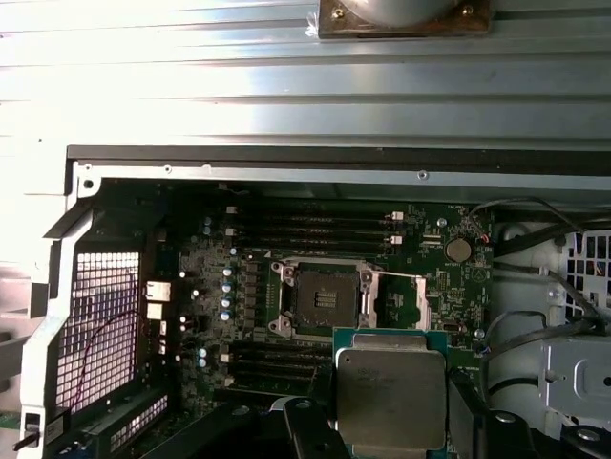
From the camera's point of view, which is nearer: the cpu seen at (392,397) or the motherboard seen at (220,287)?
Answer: The cpu.
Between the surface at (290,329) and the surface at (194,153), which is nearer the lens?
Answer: The surface at (194,153).
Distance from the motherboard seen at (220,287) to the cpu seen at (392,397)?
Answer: ~241 mm.
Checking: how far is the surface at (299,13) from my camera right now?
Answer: ~368 mm.
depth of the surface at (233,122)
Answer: ~376 mm.
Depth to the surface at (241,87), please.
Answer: ~376 mm.
